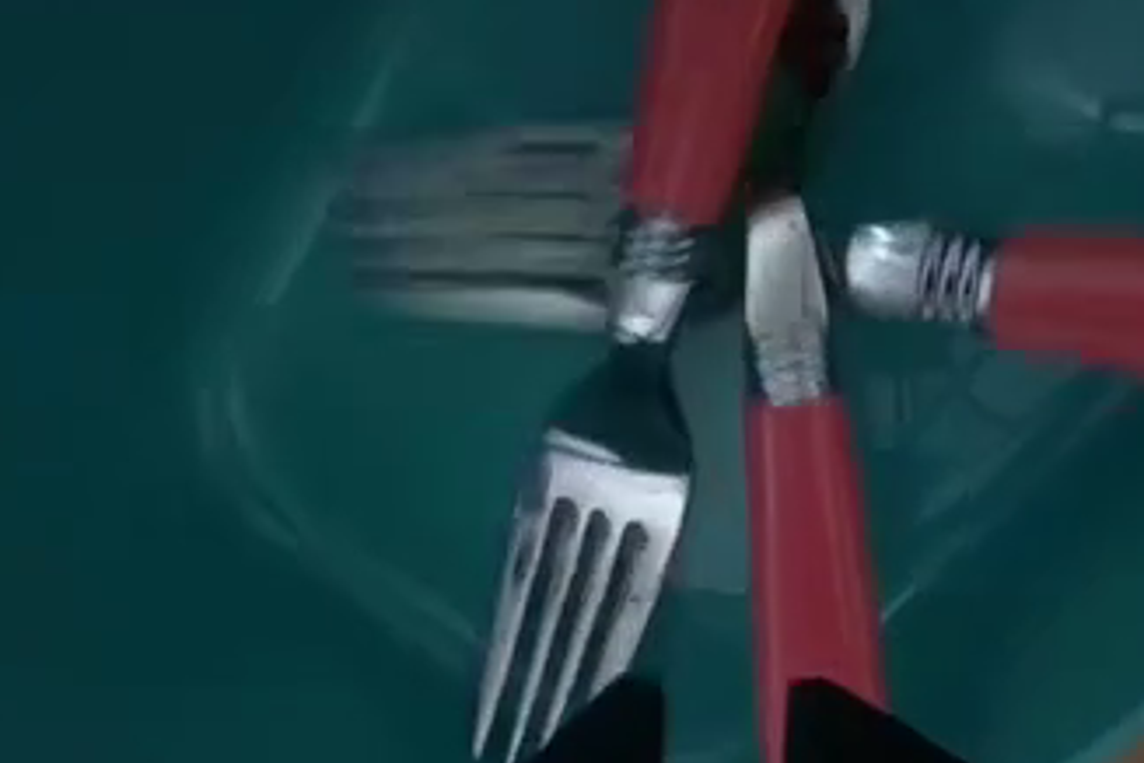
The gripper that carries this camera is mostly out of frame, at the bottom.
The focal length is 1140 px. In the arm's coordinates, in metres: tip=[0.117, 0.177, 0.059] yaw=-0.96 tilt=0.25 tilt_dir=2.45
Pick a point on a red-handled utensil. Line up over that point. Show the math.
Red-handled utensil: at (809, 568)
Where the gripper would land: (791, 586)
Error right in the image ≈ 0.002 m
Error up in the image ≈ 0.002 m
Image right, in the arm's axes = (cos(yaw), sin(yaw)) = (cos(-0.96), sin(-0.96)) = (0.574, -0.819)
Image up, in the arm's axes = (-sin(yaw), cos(yaw)) = (0.819, 0.574)
Move = error right × image right + error up × image up = 0.002 × (0.574, -0.819) + 0.002 × (0.819, 0.574) = (0.003, 0.000) m
Target = tip + move = (0.117, 0.177) + (0.003, 0.000) = (0.120, 0.177) m
Length of the move = √(0.003² + 0.000²) = 0.003 m
Lined up to begin with (within 0.02 m)? 0.003 < 0.02, so yes
